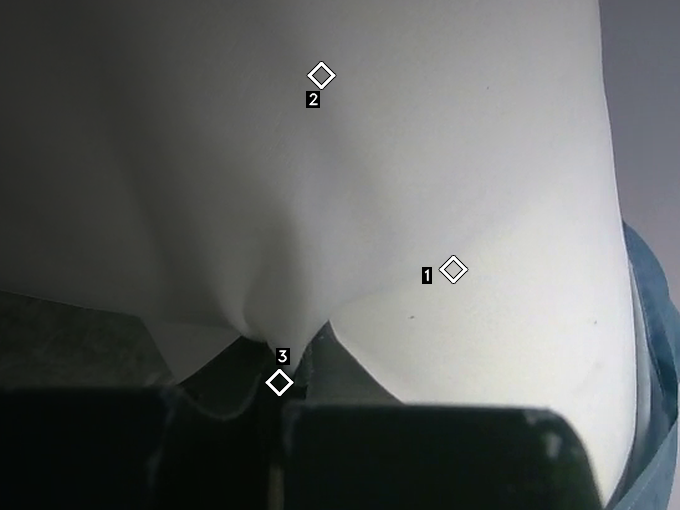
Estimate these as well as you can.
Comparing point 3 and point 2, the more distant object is point 2.
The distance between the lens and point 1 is 0.180 meters.
